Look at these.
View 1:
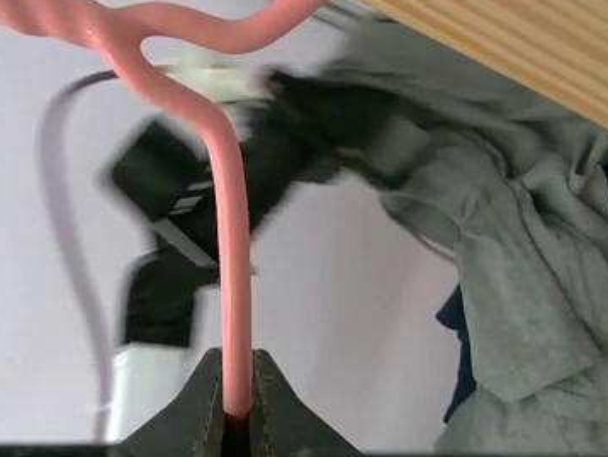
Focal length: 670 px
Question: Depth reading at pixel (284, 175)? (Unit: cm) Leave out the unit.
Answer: 48.0

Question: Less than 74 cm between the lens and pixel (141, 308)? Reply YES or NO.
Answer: YES.

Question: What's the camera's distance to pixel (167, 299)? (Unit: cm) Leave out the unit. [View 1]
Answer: 46.4

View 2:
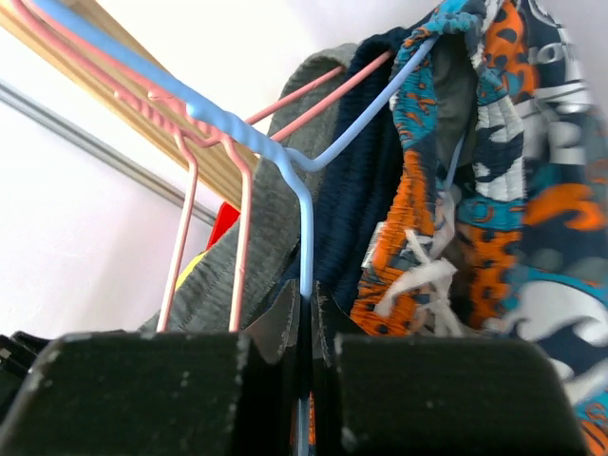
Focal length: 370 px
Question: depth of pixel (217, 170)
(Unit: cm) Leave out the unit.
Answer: 29.4

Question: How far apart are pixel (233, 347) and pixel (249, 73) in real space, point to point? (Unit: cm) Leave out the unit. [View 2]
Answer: 54.4

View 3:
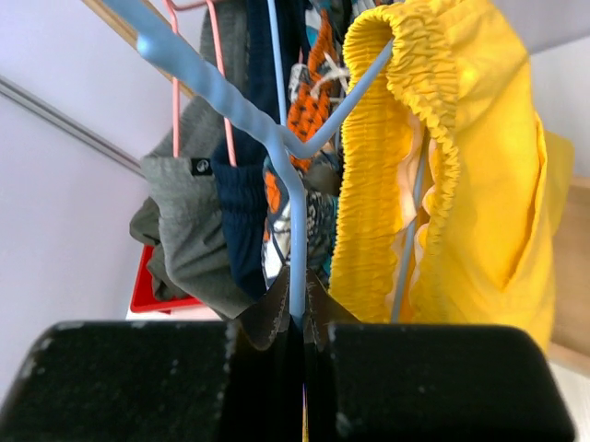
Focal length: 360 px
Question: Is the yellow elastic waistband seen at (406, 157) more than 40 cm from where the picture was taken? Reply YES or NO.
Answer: NO.

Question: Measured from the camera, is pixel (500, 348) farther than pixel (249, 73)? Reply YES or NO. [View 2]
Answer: NO.

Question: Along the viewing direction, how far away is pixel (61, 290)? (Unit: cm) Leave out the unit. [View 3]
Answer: 84.3

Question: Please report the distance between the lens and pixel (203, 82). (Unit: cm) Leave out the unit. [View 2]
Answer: 55.9

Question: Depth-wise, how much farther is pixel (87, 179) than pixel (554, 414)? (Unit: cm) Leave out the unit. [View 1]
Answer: 25.7

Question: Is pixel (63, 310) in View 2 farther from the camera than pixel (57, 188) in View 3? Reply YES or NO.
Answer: NO.

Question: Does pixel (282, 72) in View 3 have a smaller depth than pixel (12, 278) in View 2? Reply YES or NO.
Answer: YES.

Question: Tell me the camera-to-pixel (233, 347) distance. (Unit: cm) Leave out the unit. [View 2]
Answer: 3.4

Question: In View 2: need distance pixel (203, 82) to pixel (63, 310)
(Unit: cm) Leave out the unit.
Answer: 54.3

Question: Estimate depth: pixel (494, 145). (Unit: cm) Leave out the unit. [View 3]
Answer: 18.0

